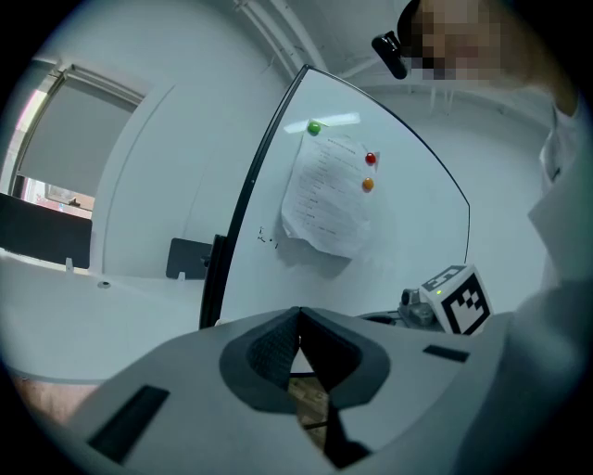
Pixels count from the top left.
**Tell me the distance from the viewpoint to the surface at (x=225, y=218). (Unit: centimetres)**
It's about 94.4 centimetres away.

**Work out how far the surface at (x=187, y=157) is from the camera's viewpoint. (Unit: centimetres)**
It's about 64.3 centimetres away.

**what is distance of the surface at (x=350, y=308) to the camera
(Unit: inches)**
Roughly 12.4 inches.

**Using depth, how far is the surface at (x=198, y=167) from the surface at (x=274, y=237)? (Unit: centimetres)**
About 85.2 centimetres.

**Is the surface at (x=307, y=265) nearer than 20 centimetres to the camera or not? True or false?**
false

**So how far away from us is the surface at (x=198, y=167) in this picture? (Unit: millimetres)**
I'd estimate 715 millimetres.

